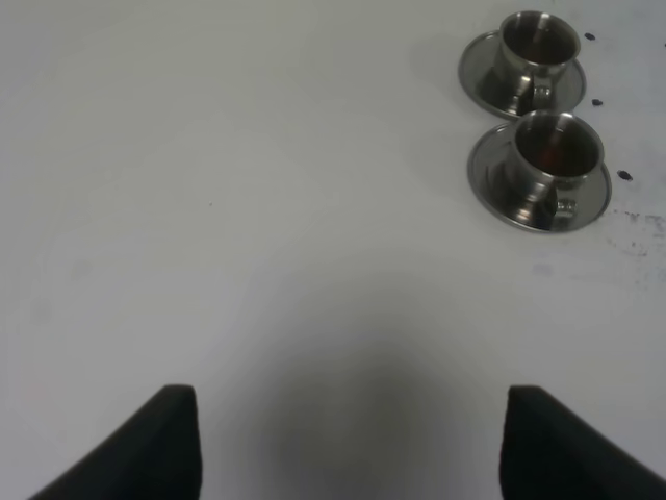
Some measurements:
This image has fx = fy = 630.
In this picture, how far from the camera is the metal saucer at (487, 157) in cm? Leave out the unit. 49.3
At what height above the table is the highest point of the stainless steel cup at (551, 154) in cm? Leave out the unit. 5.6
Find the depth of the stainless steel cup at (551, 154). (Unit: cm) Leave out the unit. 45.9
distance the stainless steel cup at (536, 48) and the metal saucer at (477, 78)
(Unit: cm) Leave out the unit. 5.2
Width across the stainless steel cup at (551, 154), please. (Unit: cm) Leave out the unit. 5.8
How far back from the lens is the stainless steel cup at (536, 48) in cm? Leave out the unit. 50.8
